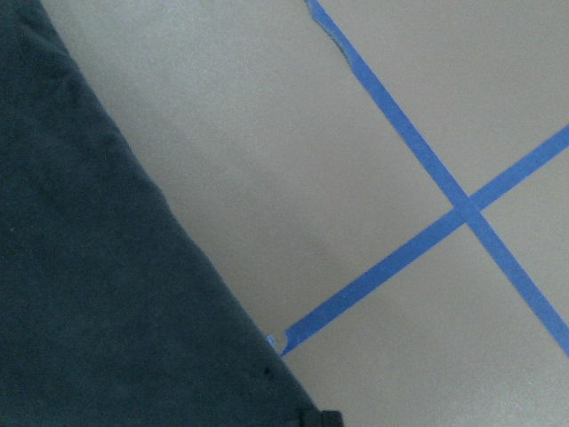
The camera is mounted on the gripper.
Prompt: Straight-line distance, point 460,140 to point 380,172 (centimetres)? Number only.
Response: 5

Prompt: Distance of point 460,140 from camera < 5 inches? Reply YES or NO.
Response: NO

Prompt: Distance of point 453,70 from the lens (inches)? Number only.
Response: 10

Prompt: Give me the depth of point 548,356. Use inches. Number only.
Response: 8

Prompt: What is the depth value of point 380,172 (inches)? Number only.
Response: 9

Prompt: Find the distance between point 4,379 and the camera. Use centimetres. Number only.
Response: 19

